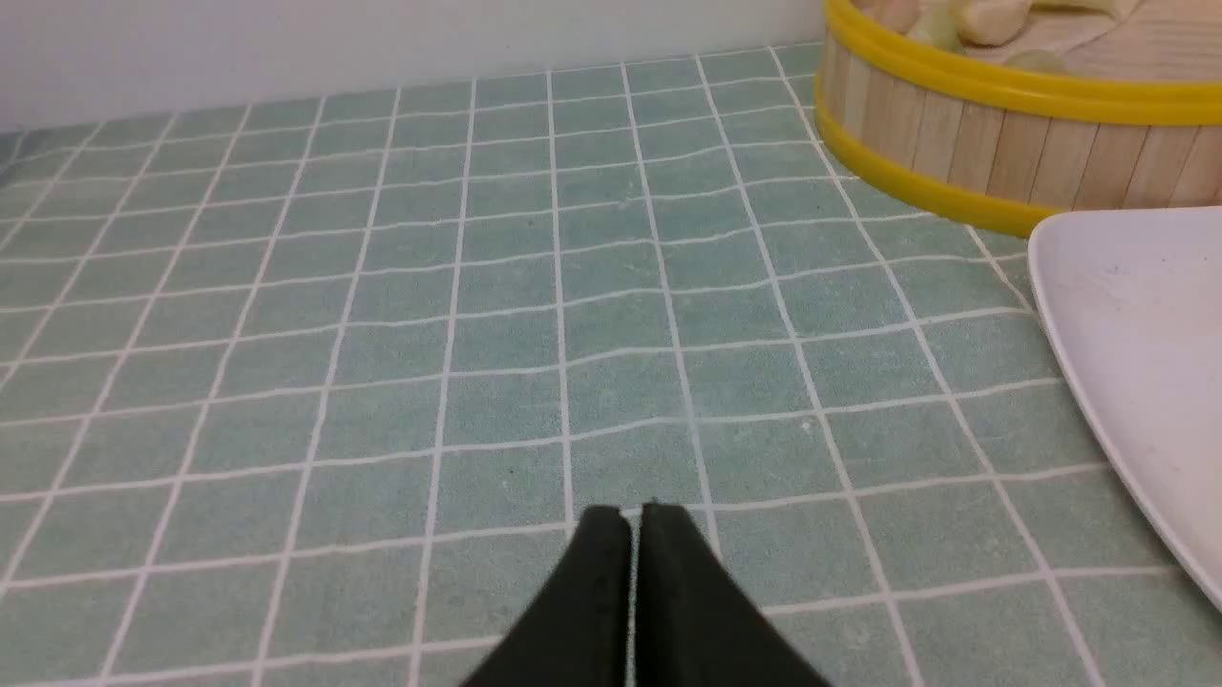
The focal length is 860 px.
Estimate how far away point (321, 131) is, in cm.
51.9
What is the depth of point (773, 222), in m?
0.409
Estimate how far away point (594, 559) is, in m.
0.097
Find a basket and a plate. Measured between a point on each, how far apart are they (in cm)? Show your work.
Basket: pixel (1003, 146), depth ≈ 36.6 cm
Plate: pixel (1127, 263), depth ≈ 34.6 cm
Gap across the image ≈ 6.6 cm
Depth gap = 36.6 - 34.6 = 2.0 cm
Straight-line distance = √(gap across the image² + depth gap²) = √(6.6² + 2.0²) = 6.9 cm
